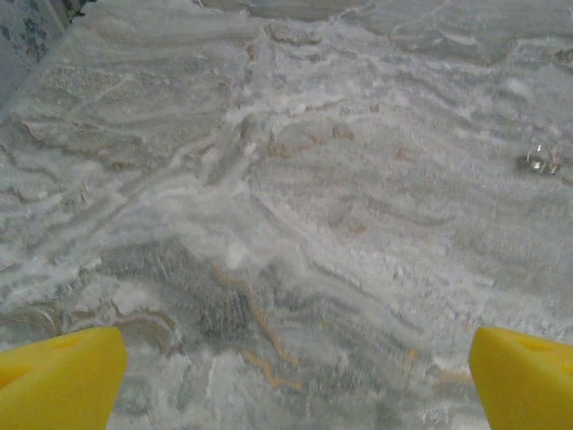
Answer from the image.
Compute the depth of the point at 280,149 in camera coordinates. Give it in mm. Return JSON.
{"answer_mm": 224}

Compute the depth of the point at 107,226 in camera coordinates. Give it in mm. Return JSON.
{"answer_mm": 193}

Compute the depth of the point at 249,52 in camera coordinates. Give it in mm. Return JSON.
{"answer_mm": 285}

